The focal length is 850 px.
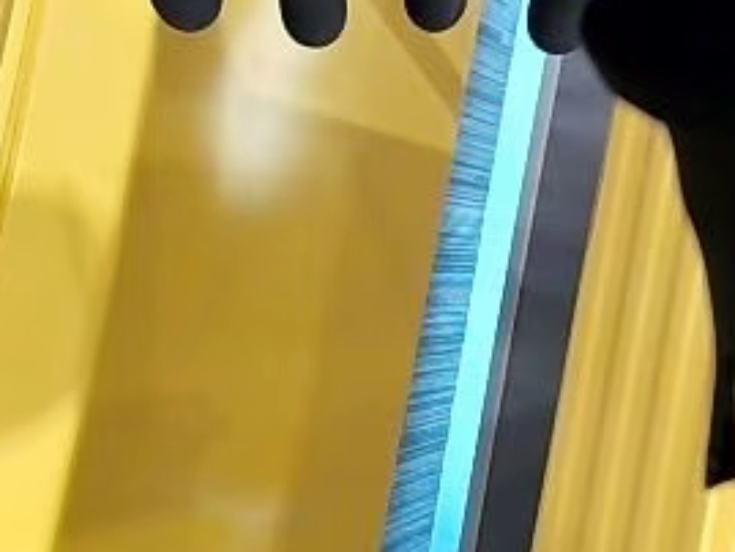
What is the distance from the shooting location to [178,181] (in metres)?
0.44

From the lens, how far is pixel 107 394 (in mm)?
423

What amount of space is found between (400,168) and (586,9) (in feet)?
1.81

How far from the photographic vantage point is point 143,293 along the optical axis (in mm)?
431

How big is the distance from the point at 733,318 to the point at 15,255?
0.35m

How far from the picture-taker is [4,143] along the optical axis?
1.161 feet

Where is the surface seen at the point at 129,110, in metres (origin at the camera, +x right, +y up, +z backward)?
(-0.114, 0.080, -0.404)

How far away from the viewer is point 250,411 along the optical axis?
20.19 inches

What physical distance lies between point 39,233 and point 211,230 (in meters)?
0.11

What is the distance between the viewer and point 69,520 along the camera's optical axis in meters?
0.42

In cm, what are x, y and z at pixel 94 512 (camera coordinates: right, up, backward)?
(-13.4, -11.5, -42.9)

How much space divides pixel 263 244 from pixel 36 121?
0.17 meters

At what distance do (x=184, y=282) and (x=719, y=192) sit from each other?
1.346ft

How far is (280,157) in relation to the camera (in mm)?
501

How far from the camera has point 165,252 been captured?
43.9 centimetres

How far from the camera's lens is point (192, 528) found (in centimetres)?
48.7

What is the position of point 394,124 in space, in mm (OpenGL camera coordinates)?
(19, 108, -597)
